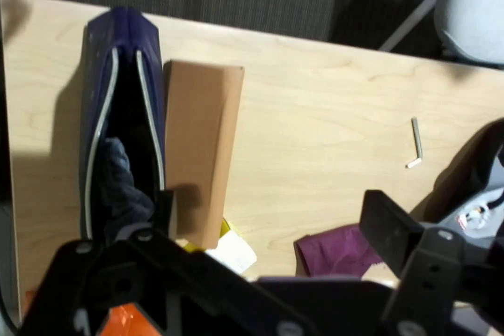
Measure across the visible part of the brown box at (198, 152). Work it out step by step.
Real span ≈ 15.9 cm
Endpoints: (190, 241), (207, 64)
Apparent span = √((207 - 190)² + (241 - 64)²) = 178 px
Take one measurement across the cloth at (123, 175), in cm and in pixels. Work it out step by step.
Real span ≈ 5.3 cm
Endpoints: (119, 140), (130, 223)
Apparent span = √((130 - 119)² + (223 - 140)²) = 84 px
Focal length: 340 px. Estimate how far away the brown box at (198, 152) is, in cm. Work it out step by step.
Depth = focal length · real span / apparent span = 340 · 15.9 / 178 = 30.4 cm
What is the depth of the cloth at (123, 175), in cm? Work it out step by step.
Depth = focal length · real span / apparent span = 340 · 5.3 / 84 = 21.5 cm
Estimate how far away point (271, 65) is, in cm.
33.5
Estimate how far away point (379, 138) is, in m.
0.40
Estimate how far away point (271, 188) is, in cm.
38.5
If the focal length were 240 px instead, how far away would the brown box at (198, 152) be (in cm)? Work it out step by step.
Depth = focal length · real span / apparent span = 240 · 15.9 / 178 = 21.4 cm
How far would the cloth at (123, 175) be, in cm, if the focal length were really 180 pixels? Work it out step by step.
Depth = focal length · real span / apparent span = 180 · 5.3 / 84 = 11.4 cm
